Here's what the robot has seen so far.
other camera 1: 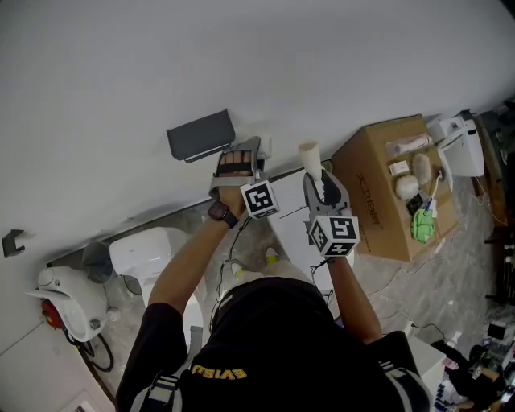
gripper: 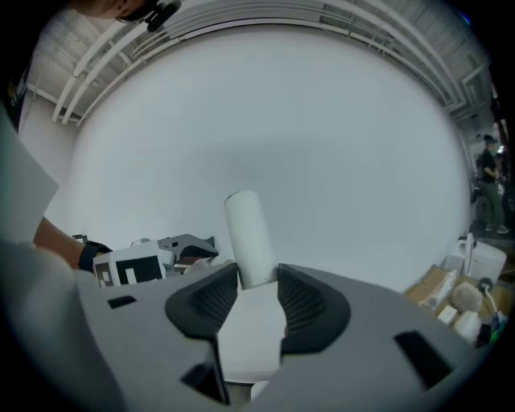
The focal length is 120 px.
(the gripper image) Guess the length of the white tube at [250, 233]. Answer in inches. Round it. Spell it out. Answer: four inches
